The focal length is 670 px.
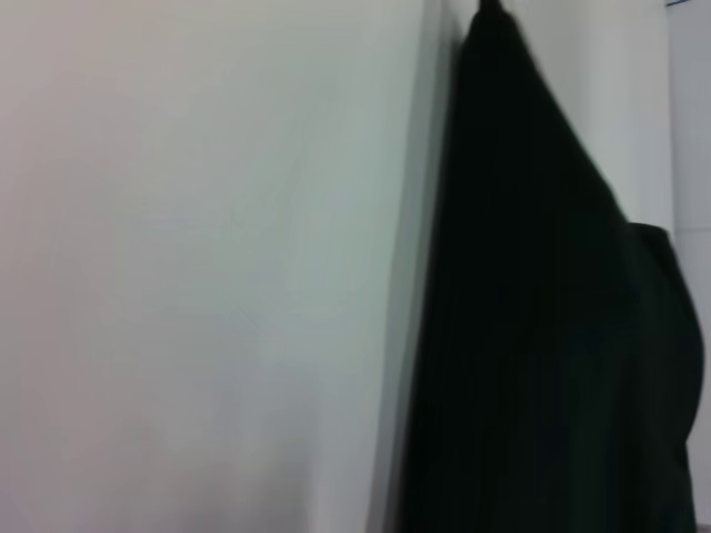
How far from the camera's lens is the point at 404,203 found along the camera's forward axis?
24.4cm

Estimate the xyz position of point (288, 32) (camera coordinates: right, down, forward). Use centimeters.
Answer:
(-1.7, -6.7, 19.1)

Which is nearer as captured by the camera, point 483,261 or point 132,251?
point 132,251

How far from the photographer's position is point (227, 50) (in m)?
0.17

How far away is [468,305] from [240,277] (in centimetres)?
11.3

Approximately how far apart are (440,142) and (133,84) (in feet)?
0.51

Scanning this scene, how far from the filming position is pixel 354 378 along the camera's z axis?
20.7 cm

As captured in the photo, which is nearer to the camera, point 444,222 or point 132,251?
point 132,251

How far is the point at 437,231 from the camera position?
0.27 metres

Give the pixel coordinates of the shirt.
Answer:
(544, 334)

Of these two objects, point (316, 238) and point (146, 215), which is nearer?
point (146, 215)

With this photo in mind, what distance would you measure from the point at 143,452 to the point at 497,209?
173 mm

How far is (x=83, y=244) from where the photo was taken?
5.08 inches

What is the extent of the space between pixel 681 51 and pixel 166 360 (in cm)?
108.5

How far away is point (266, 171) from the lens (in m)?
0.18

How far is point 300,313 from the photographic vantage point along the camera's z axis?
0.19 m

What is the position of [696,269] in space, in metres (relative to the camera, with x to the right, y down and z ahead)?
(0.456, -0.001, 0.895)

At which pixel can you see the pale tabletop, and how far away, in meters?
(199,278), 0.154 meters

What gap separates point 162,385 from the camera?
14.2 cm
